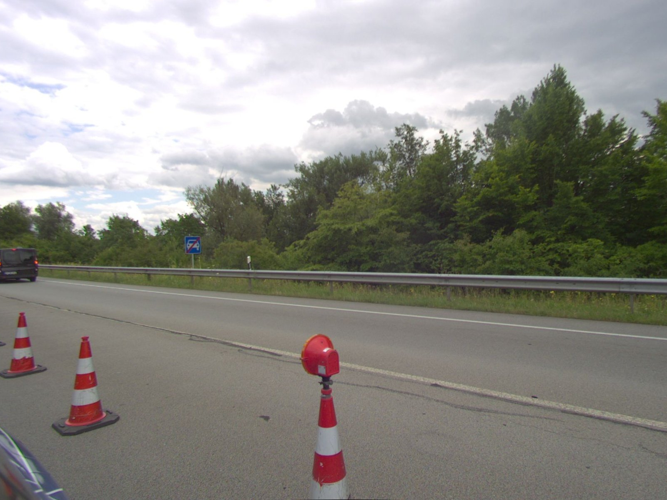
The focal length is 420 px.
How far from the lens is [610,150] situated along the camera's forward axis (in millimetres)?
14836

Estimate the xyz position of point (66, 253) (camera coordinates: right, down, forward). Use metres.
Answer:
(-36.36, 0.49, 58.33)

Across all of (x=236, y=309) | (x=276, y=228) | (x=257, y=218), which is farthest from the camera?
(x=276, y=228)

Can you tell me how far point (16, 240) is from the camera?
6818 centimetres

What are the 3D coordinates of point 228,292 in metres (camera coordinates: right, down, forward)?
(-3.90, 1.54, 15.76)

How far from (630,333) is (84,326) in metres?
10.6

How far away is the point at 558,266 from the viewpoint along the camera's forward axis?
14.7 meters

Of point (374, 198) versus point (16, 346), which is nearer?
point (16, 346)

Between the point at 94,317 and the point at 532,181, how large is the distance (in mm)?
15758

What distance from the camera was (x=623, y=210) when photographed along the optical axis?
14748mm

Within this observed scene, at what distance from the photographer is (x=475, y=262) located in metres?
14.0

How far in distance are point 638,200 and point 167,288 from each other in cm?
1908

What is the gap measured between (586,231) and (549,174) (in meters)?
3.04

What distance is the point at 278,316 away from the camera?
974 cm

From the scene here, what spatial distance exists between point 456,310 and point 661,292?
158 inches

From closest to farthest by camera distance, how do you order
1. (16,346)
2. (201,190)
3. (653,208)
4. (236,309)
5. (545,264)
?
1. (16,346)
2. (236,309)
3. (545,264)
4. (653,208)
5. (201,190)

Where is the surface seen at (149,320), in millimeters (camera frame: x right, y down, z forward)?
(-4191, 1556, 9679)

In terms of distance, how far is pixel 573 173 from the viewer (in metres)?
18.5

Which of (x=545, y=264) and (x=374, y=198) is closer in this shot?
(x=545, y=264)

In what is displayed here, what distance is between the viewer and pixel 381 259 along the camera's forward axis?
1675 cm

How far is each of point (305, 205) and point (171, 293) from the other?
49.6 meters

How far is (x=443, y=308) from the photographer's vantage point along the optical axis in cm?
1005

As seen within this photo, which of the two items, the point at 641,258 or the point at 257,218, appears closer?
the point at 641,258
